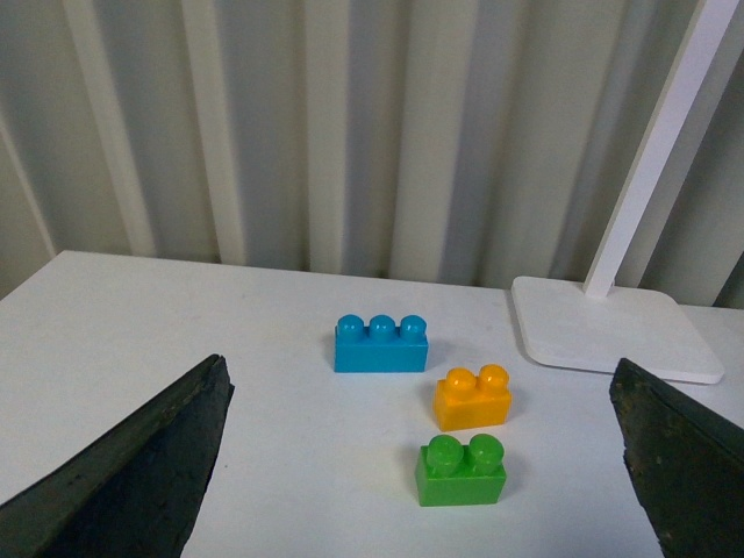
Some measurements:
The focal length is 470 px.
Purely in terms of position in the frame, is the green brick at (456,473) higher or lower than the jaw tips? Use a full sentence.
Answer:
The green brick at (456,473) is lower in the frame.
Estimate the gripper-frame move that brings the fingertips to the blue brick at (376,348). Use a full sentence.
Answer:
Measured from the fingertips in gripper coordinates, the blue brick at (376,348) lies 5 mm to the left, 229 mm down and 305 mm forward.
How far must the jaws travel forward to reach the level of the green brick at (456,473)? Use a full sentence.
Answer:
Measured along the approach axis, the fingertips are short of the green brick at (456,473) by 158 mm.
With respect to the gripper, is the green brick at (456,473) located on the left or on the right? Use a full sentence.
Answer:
For alignment with the green brick at (456,473), the direction of travel is right.
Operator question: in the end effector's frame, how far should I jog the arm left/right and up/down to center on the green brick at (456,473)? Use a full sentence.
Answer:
To line the gripper up with the green brick at (456,473) in its own frame, it should move 56 mm to the right and 238 mm down.
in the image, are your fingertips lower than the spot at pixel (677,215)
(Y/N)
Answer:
Y.
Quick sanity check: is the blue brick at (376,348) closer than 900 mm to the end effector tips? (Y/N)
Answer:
Y.
